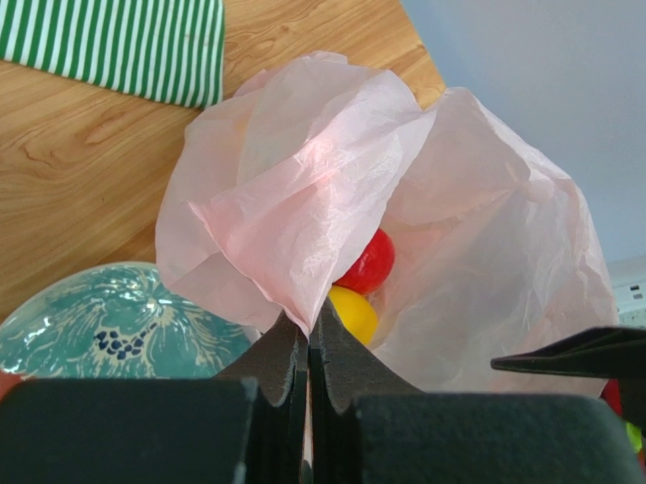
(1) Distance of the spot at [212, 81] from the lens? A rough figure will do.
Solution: Approximately 433 millimeters.
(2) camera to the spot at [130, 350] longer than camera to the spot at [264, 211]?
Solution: Yes
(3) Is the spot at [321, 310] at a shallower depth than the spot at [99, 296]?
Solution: Yes
